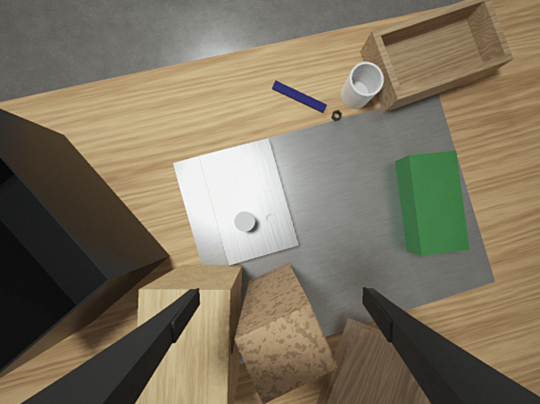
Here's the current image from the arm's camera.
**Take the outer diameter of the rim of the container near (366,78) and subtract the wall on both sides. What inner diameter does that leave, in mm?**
30

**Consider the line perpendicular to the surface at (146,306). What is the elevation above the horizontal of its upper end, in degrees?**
90

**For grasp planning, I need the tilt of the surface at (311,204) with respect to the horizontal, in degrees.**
0

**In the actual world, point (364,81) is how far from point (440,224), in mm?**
167

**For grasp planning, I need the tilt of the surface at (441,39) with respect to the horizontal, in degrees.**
0

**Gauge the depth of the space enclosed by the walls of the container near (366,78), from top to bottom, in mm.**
28

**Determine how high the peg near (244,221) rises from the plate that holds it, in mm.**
21

